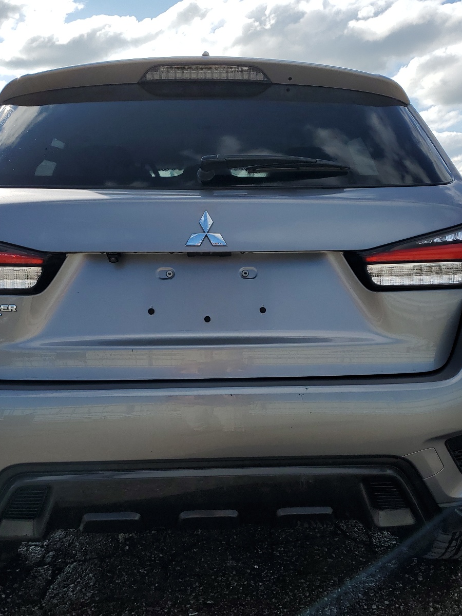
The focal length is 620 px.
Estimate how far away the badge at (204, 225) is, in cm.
140.0
